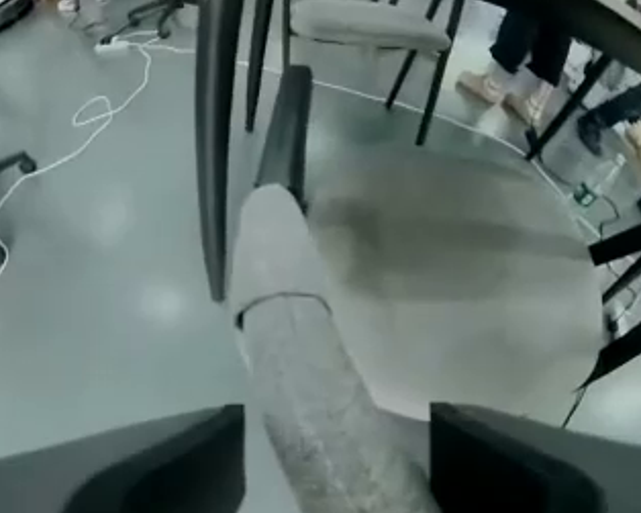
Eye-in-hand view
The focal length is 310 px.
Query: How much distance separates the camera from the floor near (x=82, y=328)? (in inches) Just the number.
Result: 26.4
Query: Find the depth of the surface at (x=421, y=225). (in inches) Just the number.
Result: 13.7
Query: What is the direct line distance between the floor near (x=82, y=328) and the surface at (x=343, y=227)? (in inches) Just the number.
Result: 29.4
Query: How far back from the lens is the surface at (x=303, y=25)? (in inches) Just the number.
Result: 25.2
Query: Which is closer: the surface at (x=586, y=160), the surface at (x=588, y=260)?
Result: surface at (x=588, y=260)
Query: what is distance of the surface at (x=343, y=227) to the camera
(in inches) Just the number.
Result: 13.2
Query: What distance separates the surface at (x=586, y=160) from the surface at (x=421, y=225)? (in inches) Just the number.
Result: 66.4
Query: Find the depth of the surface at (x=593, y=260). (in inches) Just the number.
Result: 14.7
